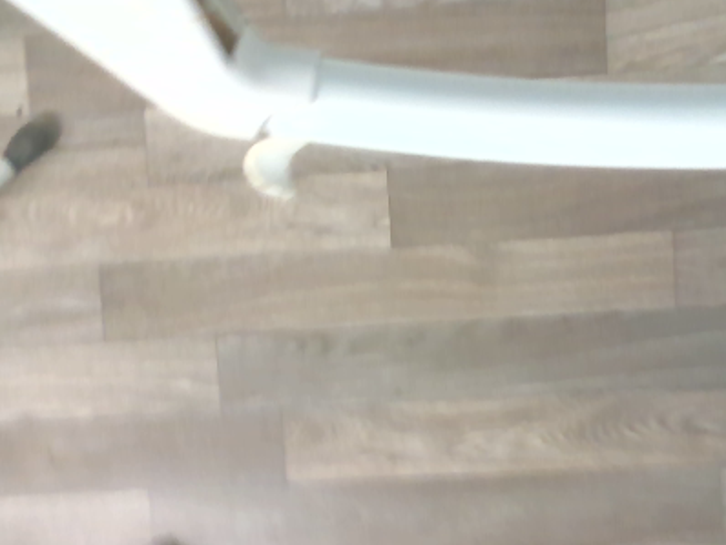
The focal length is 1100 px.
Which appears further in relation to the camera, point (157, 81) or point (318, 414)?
point (318, 414)

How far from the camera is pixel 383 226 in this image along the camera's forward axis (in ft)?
3.028

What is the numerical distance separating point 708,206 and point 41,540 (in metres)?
0.628

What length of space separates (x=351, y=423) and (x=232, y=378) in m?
0.108

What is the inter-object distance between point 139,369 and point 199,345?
2.18 inches

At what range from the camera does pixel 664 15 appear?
0.919 m

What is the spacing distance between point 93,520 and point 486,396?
1.154ft

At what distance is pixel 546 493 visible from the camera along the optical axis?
0.922 metres

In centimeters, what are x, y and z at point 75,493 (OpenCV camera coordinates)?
(-24.6, 18.9, 94.3)

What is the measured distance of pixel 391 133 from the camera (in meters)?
0.260

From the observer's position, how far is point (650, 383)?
0.915 meters

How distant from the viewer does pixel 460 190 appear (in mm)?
919

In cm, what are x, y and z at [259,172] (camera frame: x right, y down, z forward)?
(-2.6, -2.6, 28.5)

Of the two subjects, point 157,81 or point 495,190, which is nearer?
point 157,81

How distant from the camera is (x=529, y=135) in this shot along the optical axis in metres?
0.257

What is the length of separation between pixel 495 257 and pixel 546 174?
0.264ft

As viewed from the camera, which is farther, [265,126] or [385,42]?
[385,42]

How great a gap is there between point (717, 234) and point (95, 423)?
0.543 metres

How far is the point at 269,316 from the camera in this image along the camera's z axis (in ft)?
3.049

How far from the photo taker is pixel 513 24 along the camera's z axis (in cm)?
92.8

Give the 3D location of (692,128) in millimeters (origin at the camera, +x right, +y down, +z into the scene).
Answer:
(75, -33, 255)
